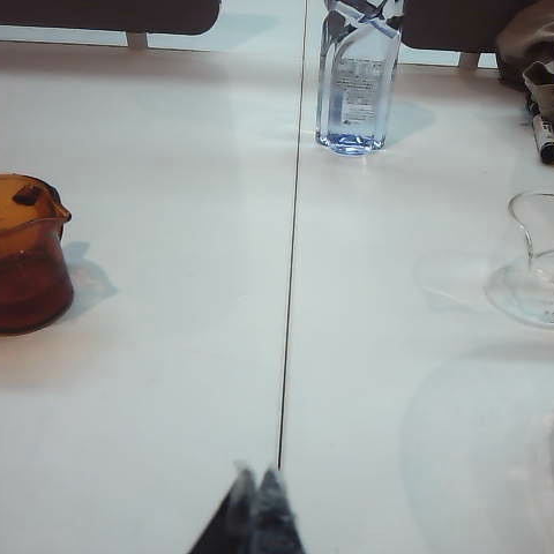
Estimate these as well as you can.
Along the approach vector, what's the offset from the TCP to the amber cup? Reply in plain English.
Something like 149 mm.
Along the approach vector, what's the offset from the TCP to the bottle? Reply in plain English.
Something like 363 mm.
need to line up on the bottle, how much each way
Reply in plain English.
40 mm right and 22 mm up.
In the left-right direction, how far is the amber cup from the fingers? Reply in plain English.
It comes to 133 mm left.
